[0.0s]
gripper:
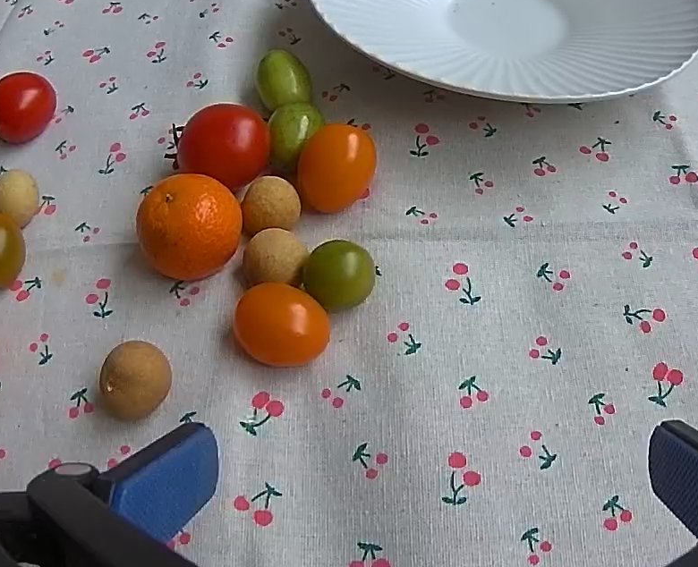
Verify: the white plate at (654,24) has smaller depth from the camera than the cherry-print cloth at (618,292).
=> no
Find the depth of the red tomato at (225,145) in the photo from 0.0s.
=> 27.0 cm
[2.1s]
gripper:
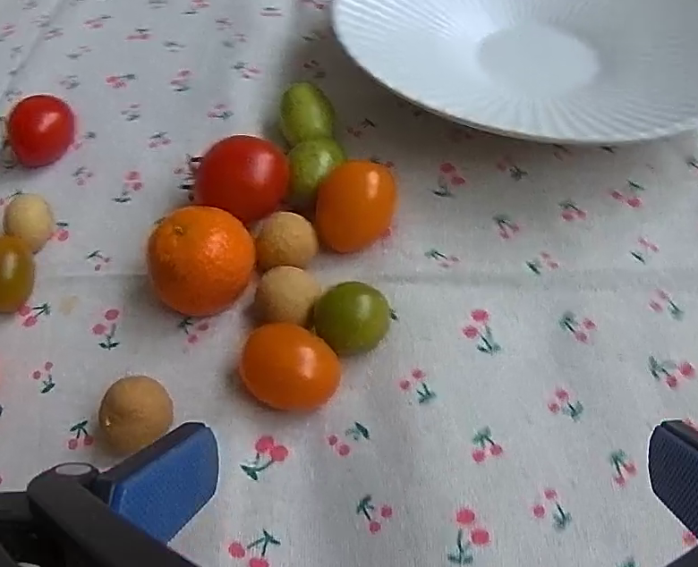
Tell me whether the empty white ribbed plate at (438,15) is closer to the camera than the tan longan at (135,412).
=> no
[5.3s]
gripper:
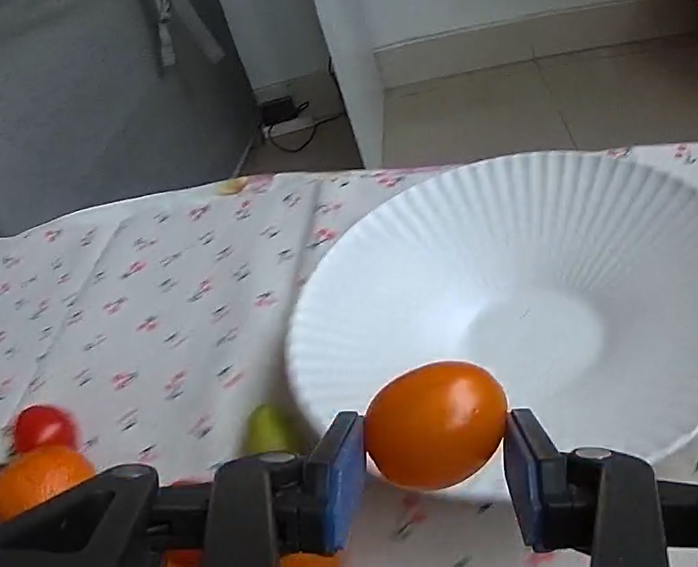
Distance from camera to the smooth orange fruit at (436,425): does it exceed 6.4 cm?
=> yes
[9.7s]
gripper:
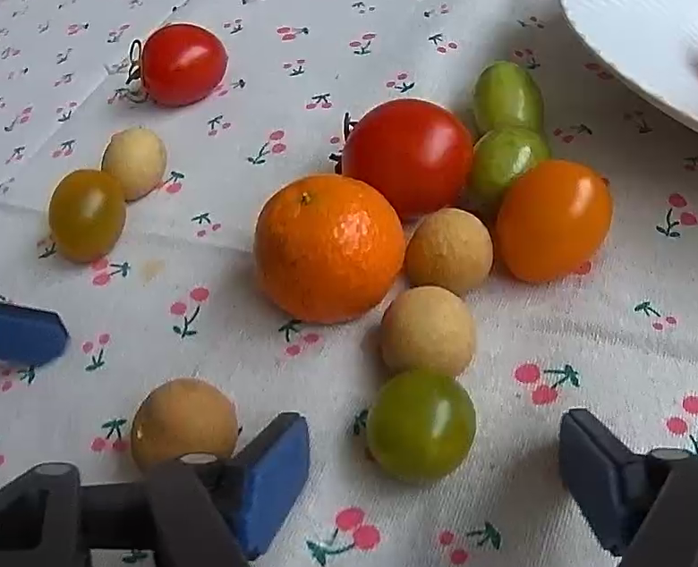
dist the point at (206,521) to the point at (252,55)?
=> 26.3 cm
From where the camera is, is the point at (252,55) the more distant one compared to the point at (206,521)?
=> yes
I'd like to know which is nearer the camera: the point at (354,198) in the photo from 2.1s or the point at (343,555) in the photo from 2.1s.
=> the point at (343,555) in the photo from 2.1s
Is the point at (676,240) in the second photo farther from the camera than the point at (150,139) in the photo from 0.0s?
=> no
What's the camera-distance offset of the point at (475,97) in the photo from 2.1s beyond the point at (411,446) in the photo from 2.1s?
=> 7.7 cm
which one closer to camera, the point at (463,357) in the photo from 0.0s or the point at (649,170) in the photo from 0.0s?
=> the point at (463,357) in the photo from 0.0s
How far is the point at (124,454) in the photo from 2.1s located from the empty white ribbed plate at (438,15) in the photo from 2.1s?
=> 27.3 cm
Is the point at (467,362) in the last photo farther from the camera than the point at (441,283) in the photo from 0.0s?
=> no
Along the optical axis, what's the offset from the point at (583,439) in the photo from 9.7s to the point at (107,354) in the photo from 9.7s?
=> 7.6 cm
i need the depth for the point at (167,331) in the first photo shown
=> 25.9 cm
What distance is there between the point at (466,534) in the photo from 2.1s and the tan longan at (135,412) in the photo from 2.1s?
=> 11.8 cm
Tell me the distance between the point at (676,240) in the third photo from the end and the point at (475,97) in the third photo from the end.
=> 11.4 cm
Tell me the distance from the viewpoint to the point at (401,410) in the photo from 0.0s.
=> 23.6 cm
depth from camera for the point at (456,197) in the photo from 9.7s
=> 20.4 cm
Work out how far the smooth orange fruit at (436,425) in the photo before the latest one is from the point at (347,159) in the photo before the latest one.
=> 108.1 cm
